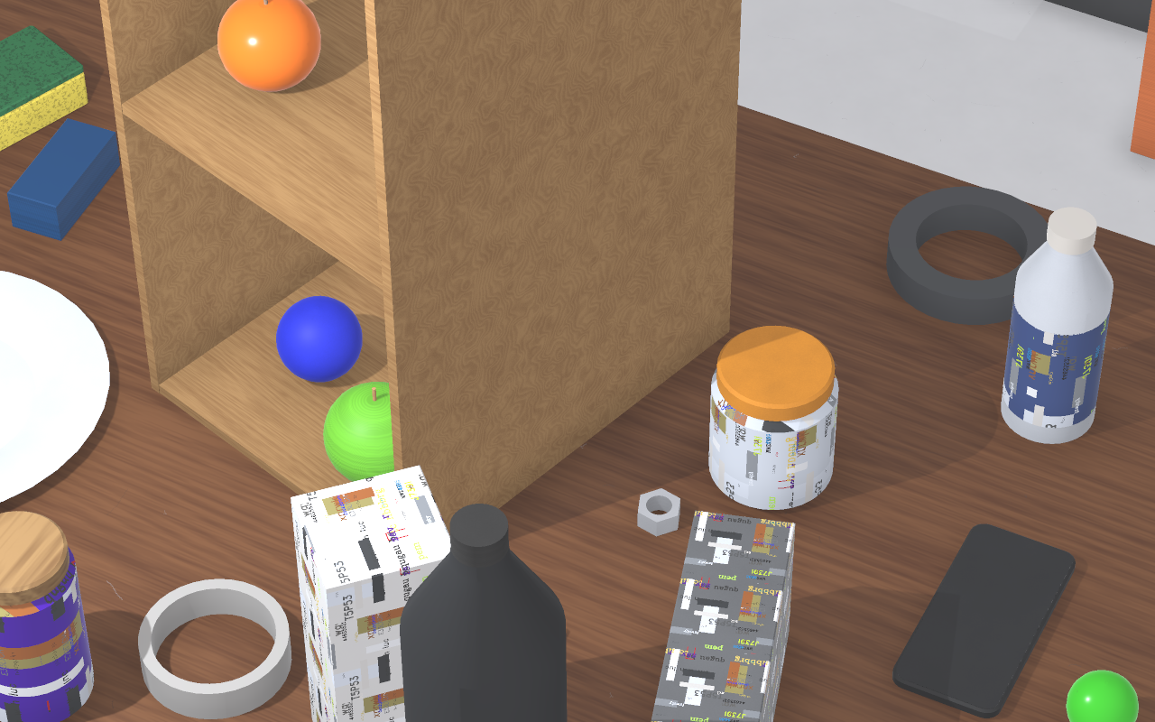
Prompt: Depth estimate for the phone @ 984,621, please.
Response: Depth: 2.07 m.

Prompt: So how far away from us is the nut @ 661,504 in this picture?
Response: Depth: 2.15 m.

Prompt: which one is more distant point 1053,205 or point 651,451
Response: I'd go with point 1053,205.

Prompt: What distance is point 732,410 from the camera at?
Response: Maybe 2.10 m.

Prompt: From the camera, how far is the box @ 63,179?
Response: 2.33 m, roughly.

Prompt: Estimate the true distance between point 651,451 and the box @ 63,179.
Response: ~0.47 m

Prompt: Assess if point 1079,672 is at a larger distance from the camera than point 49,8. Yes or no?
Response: no

